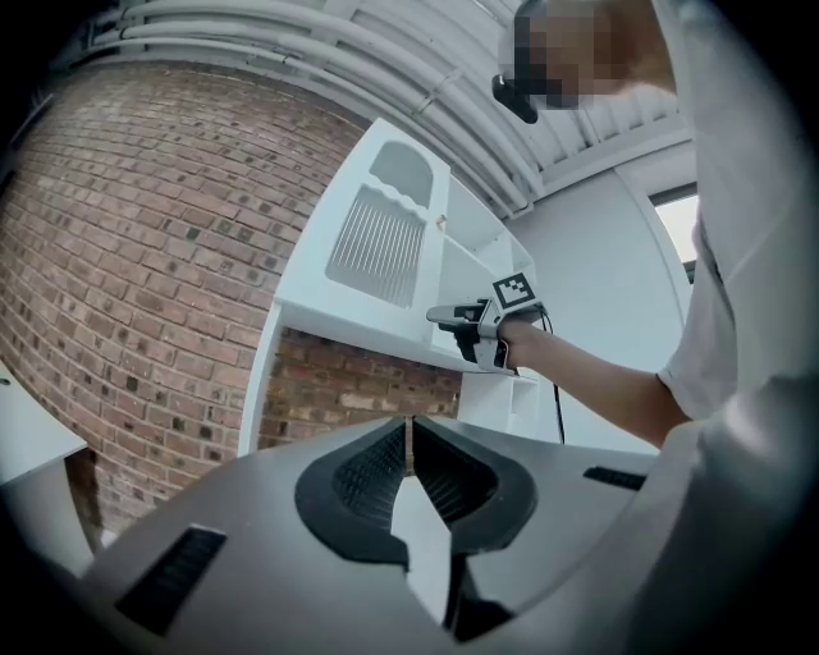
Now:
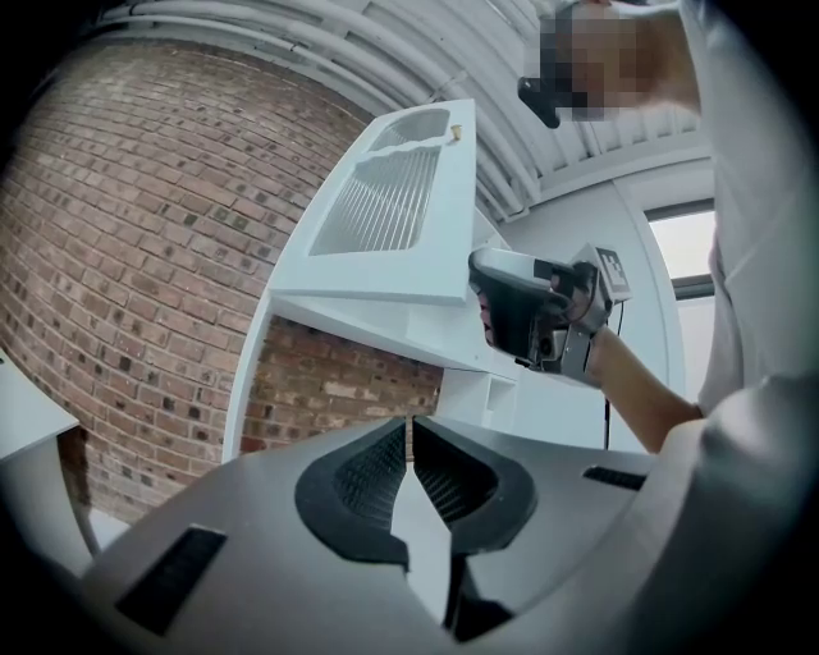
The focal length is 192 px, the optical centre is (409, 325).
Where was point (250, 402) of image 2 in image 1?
[264, 419]
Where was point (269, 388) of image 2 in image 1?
[283, 403]
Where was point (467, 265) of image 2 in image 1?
moved
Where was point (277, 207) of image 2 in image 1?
[281, 217]
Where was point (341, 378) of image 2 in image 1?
[357, 388]
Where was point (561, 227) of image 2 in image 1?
[567, 219]
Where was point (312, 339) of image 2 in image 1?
[326, 350]
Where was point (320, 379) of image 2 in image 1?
[335, 391]
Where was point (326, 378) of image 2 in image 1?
[342, 389]
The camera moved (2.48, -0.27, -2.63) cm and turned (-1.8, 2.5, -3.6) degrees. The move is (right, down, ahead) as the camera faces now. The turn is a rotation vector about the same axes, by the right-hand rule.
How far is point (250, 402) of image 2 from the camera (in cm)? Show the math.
Same point in image 1: (264, 419)
Lens distortion: too large to triangulate
Estimated depth ≈ 45.4 cm
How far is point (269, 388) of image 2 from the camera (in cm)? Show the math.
Same point in image 1: (283, 403)
Lens distortion: too large to triangulate
Estimated depth ≈ 49.5 cm
